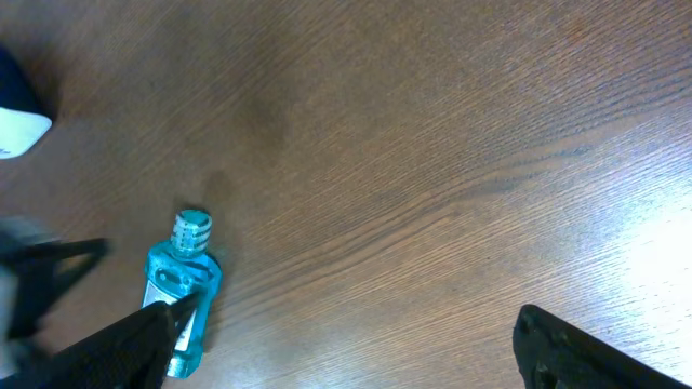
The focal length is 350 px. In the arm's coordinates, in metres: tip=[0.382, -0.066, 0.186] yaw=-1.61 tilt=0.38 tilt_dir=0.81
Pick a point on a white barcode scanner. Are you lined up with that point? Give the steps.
White barcode scanner: pixel (25, 122)
Going straight down, the gripper lands at: (414, 195)
Gap right in the image ≈ -0.385 m
Gap up in the image ≈ 0.058 m
Image right, in the arm's axes = (cos(yaw), sin(yaw)) = (cos(-1.61), sin(-1.61)) = (-0.039, -0.999)
Image up, in the arm's axes = (-sin(yaw), cos(yaw)) = (0.999, -0.039)
Move = gap right * image right + gap up * image up = -0.385 * (-0.039, -0.999) + 0.058 * (0.999, -0.039) = (0.073, 0.382) m
New position = tip + move = (0.382, -0.066) + (0.073, 0.382) = (0.455, 0.316) m
Distance to move = sqrt(0.073^2 + 0.382^2) = 0.389 m
Lined up (within 0.02 m)? 0.389 >= 0.02, so no
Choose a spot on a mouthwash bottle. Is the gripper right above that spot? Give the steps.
Mouthwash bottle: pixel (181, 269)
Going straight down, the gripper lands at: (414, 195)
Gap right in the image ≈ -0.202 m
Gap up in the image ≈ -0.074 m
Image right, in the arm's axes = (cos(yaw), sin(yaw)) = (cos(-1.61), sin(-1.61)) = (-0.039, -0.999)
Image up, in the arm's axes = (-sin(yaw), cos(yaw)) = (0.999, -0.039)
Move = gap right * image right + gap up * image up = -0.202 * (-0.039, -0.999) + (-0.074) * (0.999, -0.039) = (-0.066, 0.205) m
New position = tip + move = (0.382, -0.066) + (-0.066, 0.205) = (0.316, 0.139) m
Distance to move = sqrt((-0.066)^2 + 0.205^2) = 0.215 m
Lined up (within 0.02 m)? 0.215 >= 0.02, so no
